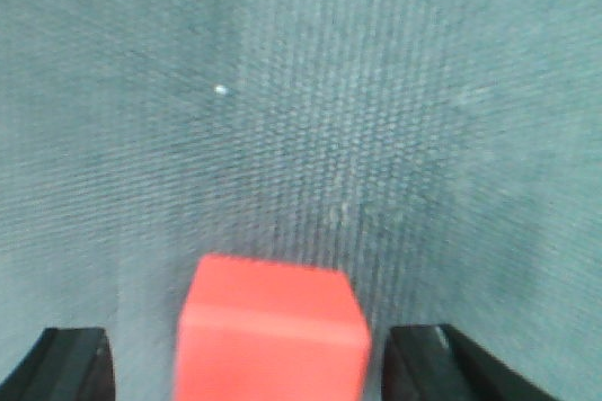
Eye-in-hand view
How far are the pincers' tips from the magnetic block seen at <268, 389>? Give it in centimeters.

2.0 cm.

